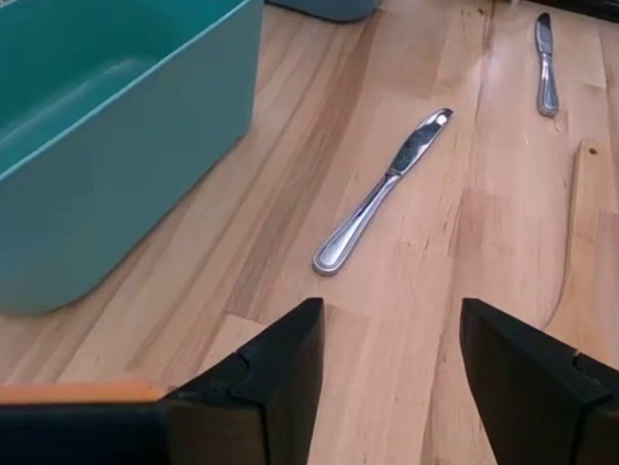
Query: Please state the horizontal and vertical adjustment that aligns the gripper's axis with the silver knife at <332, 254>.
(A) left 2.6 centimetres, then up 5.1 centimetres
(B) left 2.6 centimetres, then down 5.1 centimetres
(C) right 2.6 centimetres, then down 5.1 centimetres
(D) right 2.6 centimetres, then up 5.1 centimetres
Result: B
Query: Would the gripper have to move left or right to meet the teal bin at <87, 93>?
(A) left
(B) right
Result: A
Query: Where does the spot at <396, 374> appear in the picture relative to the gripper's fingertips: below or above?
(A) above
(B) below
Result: B
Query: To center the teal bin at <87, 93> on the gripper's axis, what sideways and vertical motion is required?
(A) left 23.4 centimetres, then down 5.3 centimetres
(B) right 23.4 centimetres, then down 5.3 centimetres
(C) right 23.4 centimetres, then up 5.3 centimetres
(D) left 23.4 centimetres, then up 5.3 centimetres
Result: D
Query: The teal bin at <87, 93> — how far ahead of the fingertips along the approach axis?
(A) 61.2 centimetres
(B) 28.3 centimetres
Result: B
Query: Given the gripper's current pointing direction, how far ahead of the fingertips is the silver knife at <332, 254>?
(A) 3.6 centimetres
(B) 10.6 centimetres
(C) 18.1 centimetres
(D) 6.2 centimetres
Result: C
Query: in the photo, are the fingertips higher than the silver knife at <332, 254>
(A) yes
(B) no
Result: B
